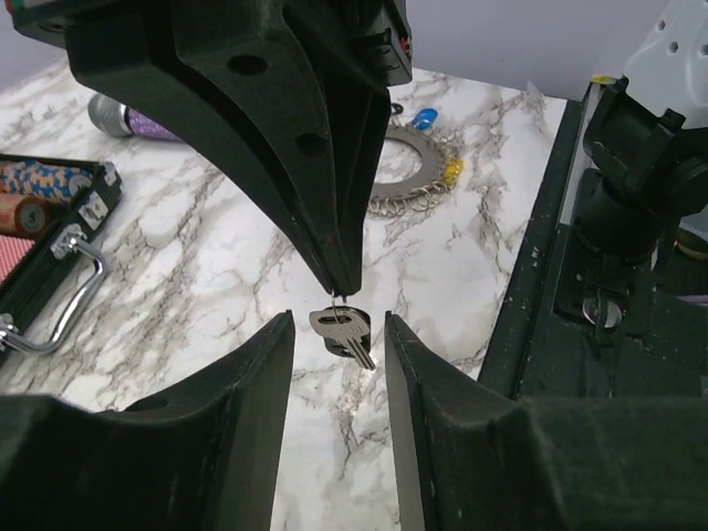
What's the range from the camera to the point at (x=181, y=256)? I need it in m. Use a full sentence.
The distance between the lens and the point at (x=181, y=256) is 0.401 m.
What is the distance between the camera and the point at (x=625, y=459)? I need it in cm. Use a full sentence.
The point at (x=625, y=459) sits 3.1 cm from the camera.
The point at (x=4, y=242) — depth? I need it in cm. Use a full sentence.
The point at (x=4, y=242) sits 37.3 cm from the camera.
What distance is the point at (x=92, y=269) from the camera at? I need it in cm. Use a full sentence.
In this image, the depth of the point at (x=92, y=269) is roughly 39.1 cm.
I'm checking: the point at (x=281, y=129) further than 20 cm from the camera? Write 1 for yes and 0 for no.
0
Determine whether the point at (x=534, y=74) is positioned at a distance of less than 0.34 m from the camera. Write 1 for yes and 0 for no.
0
